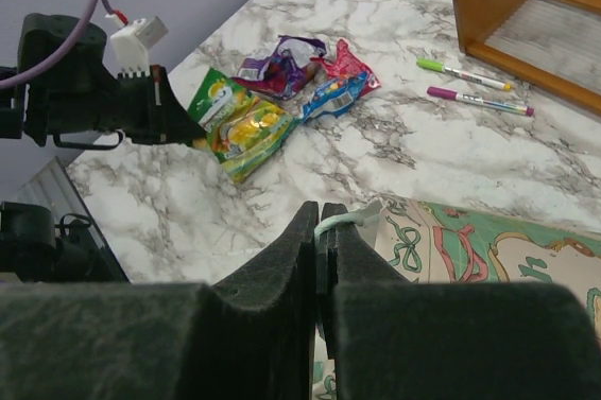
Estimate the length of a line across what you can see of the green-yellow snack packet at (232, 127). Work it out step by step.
Physical span ≈ 10.7 cm
Edge pixels: (215, 154), (254, 95)
Span in pixels = √((254 - 215)² + (154 - 95)²) = 71 px
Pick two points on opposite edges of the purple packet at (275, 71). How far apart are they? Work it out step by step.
Physical span ≈ 12.2 cm
Edge pixels: (256, 91), (309, 38)
Span in pixels = √((309 - 256)² + (91 - 38)²) = 75 px
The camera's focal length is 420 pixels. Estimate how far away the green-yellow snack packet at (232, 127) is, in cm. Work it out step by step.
Depth = focal length · physical span / span in pixels = 420 · 10.7 / 71 = 63.3 cm
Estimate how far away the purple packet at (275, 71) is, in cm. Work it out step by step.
Depth = focal length · physical span / span in pixels = 420 · 12.2 / 75 = 68.3 cm
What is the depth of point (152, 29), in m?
0.50
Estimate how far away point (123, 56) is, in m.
0.49
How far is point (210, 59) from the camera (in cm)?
80.5
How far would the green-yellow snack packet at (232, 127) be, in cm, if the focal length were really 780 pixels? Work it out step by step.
Depth = focal length · physical span / span in pixels = 780 · 10.7 / 71 = 117.5 cm
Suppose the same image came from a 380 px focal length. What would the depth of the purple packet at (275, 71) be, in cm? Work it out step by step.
Depth = focal length · physical span / span in pixels = 380 · 12.2 / 75 = 61.8 cm
